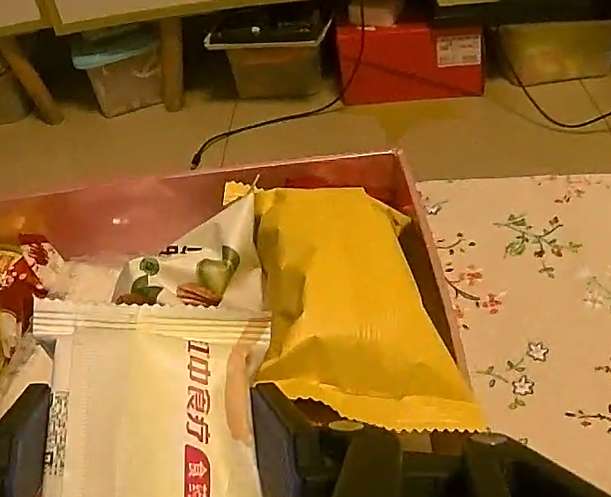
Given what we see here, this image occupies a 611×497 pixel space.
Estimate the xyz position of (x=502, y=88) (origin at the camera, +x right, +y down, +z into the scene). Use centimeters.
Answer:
(32.3, -24.9, 100.1)

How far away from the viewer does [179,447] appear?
130 mm

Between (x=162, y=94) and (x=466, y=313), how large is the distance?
889mm

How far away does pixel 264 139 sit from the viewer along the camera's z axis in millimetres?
981

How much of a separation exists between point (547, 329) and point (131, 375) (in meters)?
0.188

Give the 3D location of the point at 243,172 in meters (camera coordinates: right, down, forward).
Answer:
(-0.027, -0.034, 0.289)

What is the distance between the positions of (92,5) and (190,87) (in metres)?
0.241

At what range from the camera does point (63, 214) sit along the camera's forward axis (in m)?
0.299

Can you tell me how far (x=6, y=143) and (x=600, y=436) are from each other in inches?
42.96

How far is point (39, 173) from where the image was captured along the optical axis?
38.64 inches

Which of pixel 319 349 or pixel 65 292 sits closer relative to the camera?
pixel 319 349

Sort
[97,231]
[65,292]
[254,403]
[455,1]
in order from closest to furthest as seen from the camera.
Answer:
[254,403] → [65,292] → [97,231] → [455,1]

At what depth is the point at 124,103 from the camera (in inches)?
42.15

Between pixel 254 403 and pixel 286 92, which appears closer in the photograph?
pixel 254 403

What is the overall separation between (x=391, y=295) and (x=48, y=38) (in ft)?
3.306

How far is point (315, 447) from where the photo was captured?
103mm

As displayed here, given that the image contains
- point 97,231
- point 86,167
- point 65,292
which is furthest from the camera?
point 86,167

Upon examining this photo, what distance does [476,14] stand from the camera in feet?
2.980

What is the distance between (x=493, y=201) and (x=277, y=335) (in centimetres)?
18.4

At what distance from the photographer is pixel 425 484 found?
0.298 ft

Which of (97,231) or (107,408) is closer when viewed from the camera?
(107,408)

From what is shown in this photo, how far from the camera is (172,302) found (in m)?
0.211

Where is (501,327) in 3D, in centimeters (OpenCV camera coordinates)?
(8.3, 3.2, 26.6)
